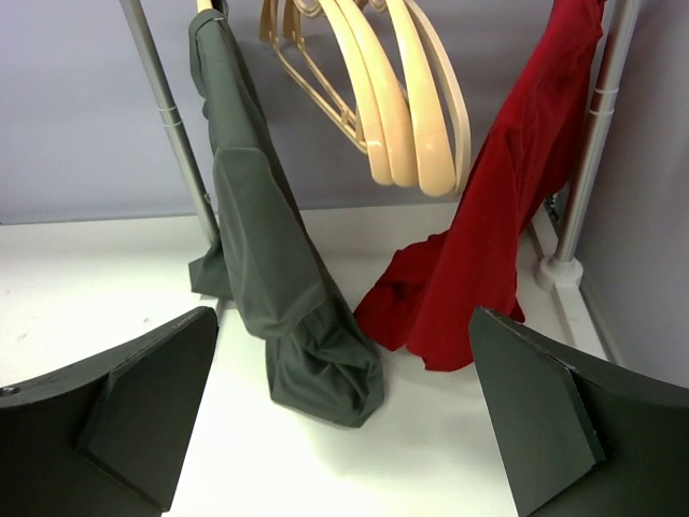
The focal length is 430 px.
A straight line from the surface at column 192, row 218 to the surface at column 33, row 68 would be 34cm long.
The camera's distance to the surface at column 33, row 68 comes out to 68cm.
Looking through the camera, the surface at column 409, row 441 is about 46cm away.
Of the surface at column 192, row 218 and the surface at column 592, row 47, the more distant from the viewpoint is the surface at column 192, row 218.
In this photo, of the surface at column 474, row 114 and the surface at column 573, row 376, the more distant one is the surface at column 474, row 114.
A string stretched from the surface at column 409, row 441 to the surface at column 592, row 47 would measure 41cm.
